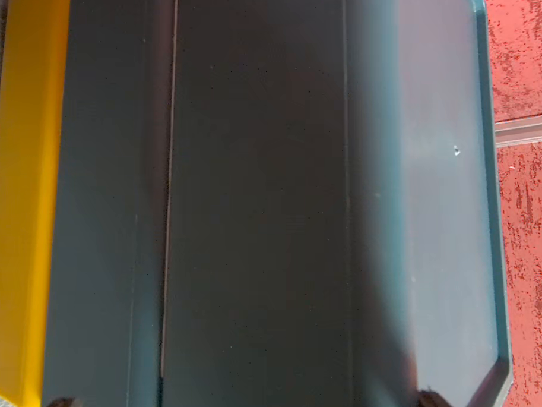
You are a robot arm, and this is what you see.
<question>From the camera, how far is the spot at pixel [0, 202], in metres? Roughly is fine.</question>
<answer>0.20 metres.</answer>
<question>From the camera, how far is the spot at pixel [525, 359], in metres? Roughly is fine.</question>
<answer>0.66 metres.</answer>
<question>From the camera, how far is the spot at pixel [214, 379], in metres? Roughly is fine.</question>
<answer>0.11 metres.</answer>
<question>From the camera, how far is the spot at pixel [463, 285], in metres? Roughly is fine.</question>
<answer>0.17 metres.</answer>
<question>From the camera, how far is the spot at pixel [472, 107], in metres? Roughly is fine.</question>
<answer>0.21 metres.</answer>
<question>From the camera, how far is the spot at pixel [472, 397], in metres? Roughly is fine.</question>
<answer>0.17 metres.</answer>
